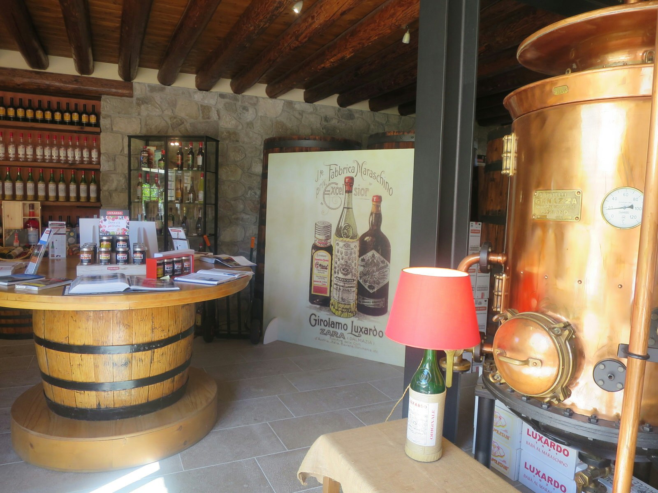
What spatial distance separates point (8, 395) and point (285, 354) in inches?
79.9

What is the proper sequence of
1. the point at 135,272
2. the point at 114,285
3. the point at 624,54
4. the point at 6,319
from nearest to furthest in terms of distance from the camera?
the point at 624,54
the point at 114,285
the point at 135,272
the point at 6,319

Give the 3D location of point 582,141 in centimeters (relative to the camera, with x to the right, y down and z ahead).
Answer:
(65, -27, 115)

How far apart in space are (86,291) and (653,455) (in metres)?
2.08

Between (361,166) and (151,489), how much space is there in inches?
113

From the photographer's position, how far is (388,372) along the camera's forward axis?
12.2 feet

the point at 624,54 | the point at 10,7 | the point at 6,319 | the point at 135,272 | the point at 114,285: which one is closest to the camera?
the point at 624,54

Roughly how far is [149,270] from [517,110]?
6.30 feet

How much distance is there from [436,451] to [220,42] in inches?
163

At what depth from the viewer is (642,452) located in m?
1.12

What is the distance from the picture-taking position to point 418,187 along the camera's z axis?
2.00 metres

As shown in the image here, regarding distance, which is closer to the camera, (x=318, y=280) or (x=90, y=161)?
(x=318, y=280)

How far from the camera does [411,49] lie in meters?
4.18

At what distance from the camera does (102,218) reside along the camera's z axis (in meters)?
2.71

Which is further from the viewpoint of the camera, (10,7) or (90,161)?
(90,161)

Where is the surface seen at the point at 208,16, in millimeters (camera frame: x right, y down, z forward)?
(-897, -1715, 3359)

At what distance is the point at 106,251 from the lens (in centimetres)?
259

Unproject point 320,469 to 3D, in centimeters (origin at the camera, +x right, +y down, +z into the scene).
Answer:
(-3, 72, 146)

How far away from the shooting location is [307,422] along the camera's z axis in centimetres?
278

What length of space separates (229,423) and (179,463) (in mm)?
458

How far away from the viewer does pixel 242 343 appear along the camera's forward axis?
431cm

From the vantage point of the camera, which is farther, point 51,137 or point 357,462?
point 51,137

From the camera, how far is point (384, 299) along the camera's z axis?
3.94 metres
